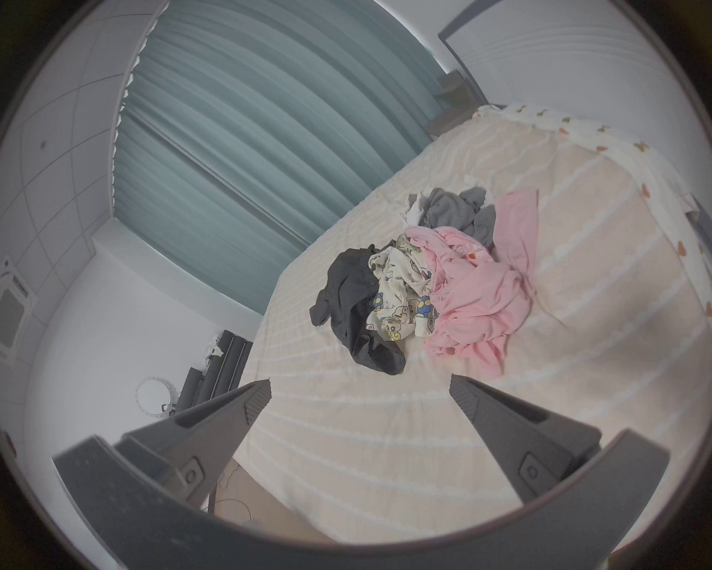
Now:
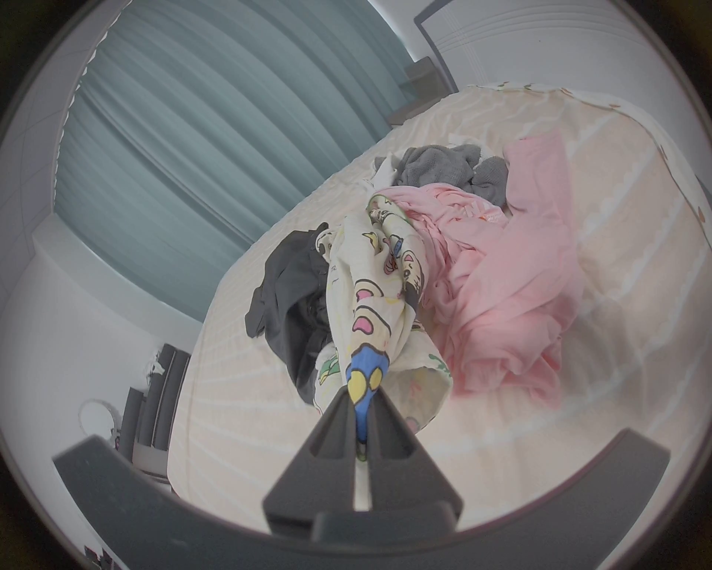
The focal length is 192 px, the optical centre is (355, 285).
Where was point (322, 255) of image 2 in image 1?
[372, 271]
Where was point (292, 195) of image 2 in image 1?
[340, 201]
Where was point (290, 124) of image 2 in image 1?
[336, 140]
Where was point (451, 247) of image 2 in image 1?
[446, 275]
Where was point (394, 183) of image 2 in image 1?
[420, 221]
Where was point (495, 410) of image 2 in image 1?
[464, 375]
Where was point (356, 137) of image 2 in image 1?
[396, 147]
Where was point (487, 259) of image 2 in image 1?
[459, 285]
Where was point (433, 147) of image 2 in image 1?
[448, 195]
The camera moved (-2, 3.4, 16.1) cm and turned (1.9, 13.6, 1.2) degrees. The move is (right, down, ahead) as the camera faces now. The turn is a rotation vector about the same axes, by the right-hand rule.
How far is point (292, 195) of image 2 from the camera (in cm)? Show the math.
In image 1: (340, 201)
Lens distortion: too large to triangulate
Depth by eye ≈ 124.3 cm
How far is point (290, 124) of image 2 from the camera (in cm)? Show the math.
In image 1: (336, 140)
Lens distortion: too large to triangulate
Depth by eye ≈ 91.8 cm
